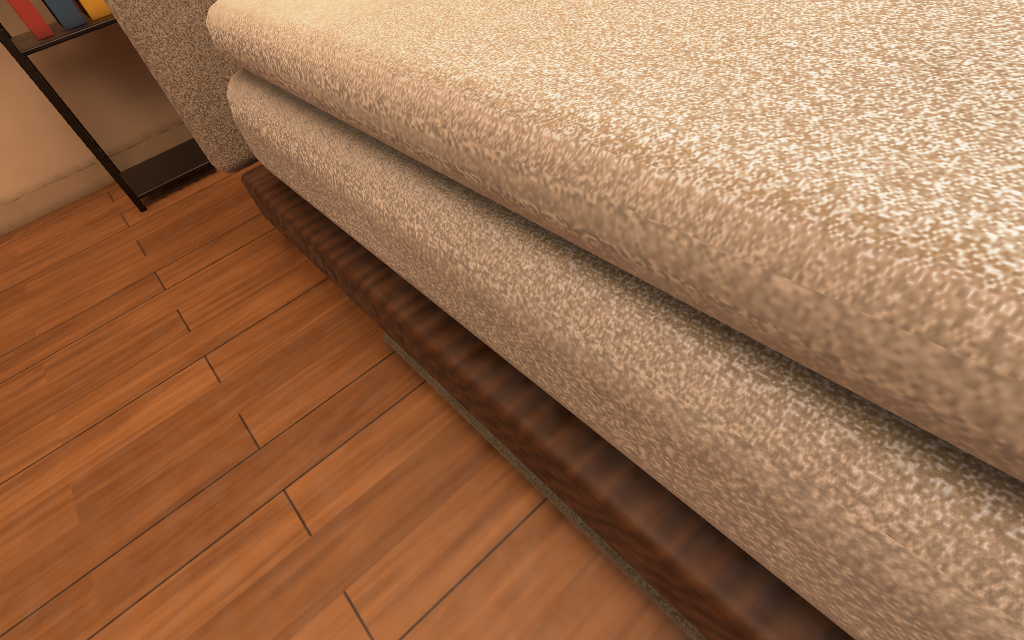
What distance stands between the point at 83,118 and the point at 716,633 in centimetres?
264.4

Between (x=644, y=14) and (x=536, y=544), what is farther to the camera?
(x=536, y=544)

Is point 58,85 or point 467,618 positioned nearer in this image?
point 467,618

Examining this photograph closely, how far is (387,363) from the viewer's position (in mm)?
1233

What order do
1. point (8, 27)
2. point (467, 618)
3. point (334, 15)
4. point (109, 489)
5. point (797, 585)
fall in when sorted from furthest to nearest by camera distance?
point (8, 27) → point (109, 489) → point (334, 15) → point (467, 618) → point (797, 585)

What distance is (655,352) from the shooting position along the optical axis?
513 millimetres

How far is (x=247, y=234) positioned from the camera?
1732 mm

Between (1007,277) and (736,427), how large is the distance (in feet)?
0.710

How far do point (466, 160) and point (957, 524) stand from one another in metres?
0.536

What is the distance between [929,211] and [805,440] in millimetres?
190

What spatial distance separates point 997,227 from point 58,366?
189.9 centimetres

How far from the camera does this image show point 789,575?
1.660 ft

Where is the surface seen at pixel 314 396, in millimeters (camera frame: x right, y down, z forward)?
(-447, 173, 1204)

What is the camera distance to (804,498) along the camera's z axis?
0.430 meters

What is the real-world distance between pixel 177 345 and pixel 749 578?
143.1cm

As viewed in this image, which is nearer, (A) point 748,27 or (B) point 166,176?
(A) point 748,27

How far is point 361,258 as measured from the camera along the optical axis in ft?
3.794

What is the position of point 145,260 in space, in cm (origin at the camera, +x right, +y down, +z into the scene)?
(-119.7, -19.4, 173.5)

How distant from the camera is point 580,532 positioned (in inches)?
35.12

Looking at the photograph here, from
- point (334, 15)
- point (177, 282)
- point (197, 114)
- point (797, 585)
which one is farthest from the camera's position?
point (177, 282)

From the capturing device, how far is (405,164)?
2.644ft

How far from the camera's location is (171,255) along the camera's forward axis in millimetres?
1727

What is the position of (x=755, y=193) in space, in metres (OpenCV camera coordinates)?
(0.178, -0.092, 0.388)
